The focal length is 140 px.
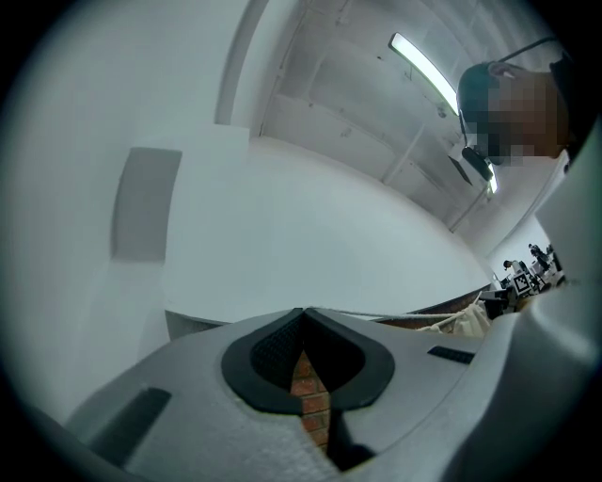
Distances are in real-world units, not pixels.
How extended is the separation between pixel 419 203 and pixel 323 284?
292.5 centimetres

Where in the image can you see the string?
[420,315]

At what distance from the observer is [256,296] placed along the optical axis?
0.30 m

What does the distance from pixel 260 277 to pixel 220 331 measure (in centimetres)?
27.4

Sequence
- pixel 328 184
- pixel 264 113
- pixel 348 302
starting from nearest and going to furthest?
1. pixel 348 302
2. pixel 328 184
3. pixel 264 113

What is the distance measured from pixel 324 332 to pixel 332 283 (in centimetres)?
33.3

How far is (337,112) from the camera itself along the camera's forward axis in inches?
52.61

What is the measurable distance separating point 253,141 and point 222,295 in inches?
50.16

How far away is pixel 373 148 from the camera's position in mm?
1509

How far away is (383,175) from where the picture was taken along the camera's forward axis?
5.851 ft

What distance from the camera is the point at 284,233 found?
0.46 meters

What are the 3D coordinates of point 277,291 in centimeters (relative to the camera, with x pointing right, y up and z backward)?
(-5.6, -12.6, -32.2)

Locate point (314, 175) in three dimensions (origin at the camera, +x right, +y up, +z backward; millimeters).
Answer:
(98, 439, -938)

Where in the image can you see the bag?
(465, 322)

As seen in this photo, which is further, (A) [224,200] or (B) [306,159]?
(B) [306,159]

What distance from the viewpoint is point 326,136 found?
4.653 feet

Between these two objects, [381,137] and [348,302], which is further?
[381,137]

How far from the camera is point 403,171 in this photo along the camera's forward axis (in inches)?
69.40

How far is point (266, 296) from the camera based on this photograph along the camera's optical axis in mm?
306
